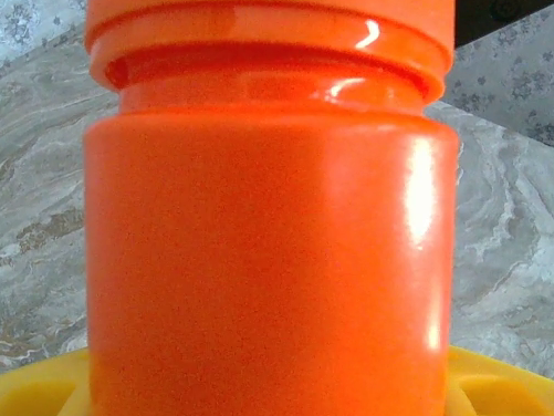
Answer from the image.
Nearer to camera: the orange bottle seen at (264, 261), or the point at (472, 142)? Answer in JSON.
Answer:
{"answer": "orange bottle seen at (264, 261)"}
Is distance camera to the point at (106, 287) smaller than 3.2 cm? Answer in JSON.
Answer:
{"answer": false}
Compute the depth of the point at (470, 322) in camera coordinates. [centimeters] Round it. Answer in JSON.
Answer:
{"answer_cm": 40}
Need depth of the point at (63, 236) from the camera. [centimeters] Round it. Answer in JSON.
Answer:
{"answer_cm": 38}
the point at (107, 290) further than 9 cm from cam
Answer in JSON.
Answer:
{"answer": false}
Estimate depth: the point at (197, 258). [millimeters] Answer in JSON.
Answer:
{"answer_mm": 50}
